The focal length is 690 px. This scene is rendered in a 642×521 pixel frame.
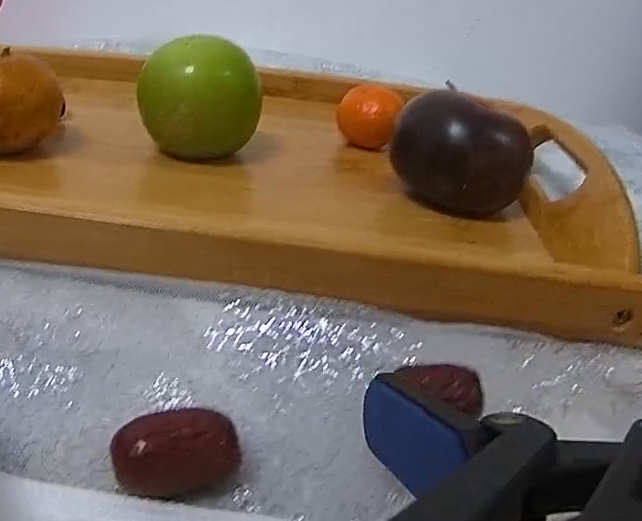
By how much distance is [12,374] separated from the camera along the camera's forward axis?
17.9cm

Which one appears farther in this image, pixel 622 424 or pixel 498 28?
pixel 498 28

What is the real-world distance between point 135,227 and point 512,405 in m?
0.128

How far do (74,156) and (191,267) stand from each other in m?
0.121

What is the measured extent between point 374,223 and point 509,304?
77 mm

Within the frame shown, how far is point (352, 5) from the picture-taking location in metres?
0.699

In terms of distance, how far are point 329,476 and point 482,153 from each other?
0.522ft

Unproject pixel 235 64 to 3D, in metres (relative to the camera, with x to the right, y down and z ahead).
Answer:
(-0.036, -0.087, 0.296)

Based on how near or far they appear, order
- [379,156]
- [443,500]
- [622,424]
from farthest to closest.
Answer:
[379,156]
[622,424]
[443,500]

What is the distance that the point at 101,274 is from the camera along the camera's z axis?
0.721 feet

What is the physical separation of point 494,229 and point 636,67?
56.4 cm

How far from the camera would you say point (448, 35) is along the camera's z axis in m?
0.712

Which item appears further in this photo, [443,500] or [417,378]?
[417,378]

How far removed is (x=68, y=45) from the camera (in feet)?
2.322

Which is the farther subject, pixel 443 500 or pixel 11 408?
pixel 11 408

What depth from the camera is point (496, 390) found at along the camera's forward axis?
7.92 inches

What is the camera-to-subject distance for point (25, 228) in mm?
211

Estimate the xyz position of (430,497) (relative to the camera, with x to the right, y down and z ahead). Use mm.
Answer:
(14, 28, 78)

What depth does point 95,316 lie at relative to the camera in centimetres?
20.6

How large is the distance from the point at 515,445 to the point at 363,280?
128 mm

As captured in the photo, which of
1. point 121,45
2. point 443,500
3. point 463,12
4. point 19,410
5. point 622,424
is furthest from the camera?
point 463,12

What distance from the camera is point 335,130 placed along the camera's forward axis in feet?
1.259

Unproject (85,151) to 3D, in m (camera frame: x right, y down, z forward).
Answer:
(-0.109, -0.051, 0.305)
